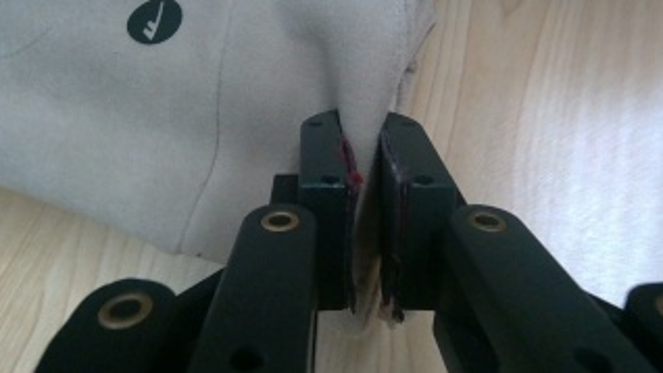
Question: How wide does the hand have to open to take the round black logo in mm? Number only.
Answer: 17

